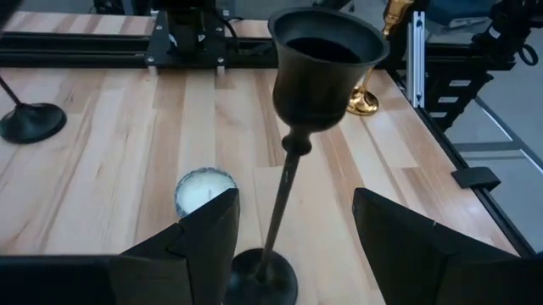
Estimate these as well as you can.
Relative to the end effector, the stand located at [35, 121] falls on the left.
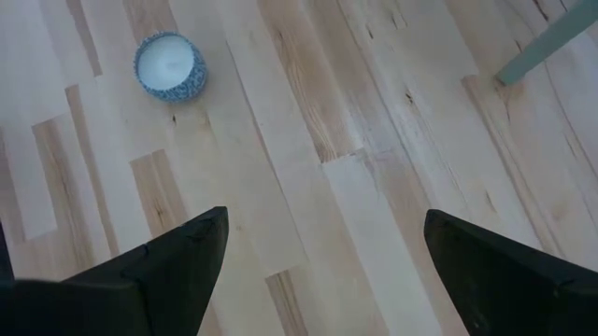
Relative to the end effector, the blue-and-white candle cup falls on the left.
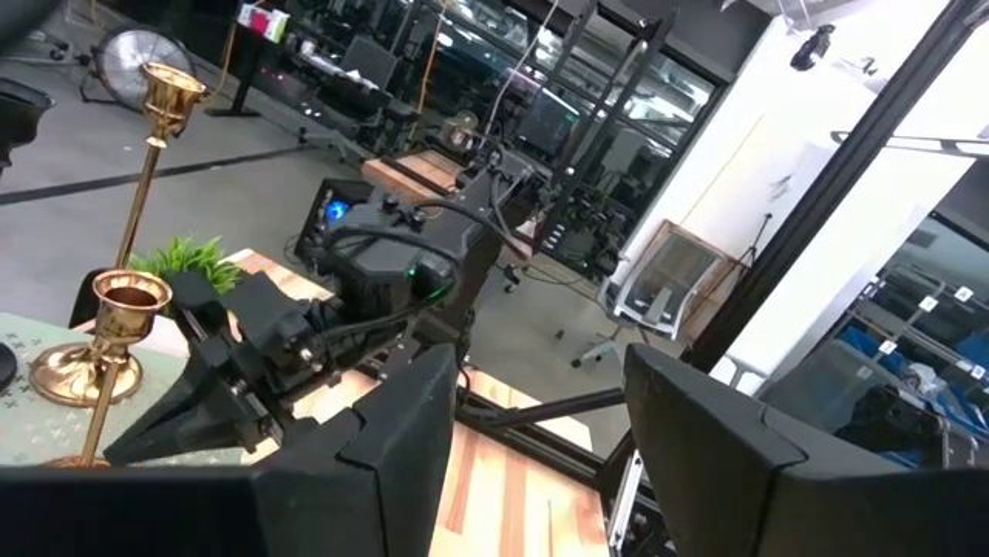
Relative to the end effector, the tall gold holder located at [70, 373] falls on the left.
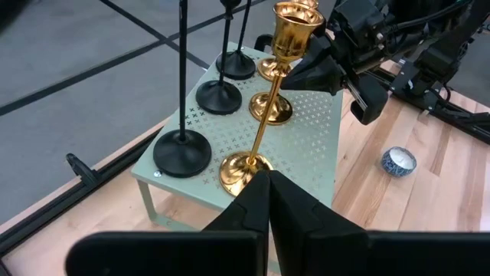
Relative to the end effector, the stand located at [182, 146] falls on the left.
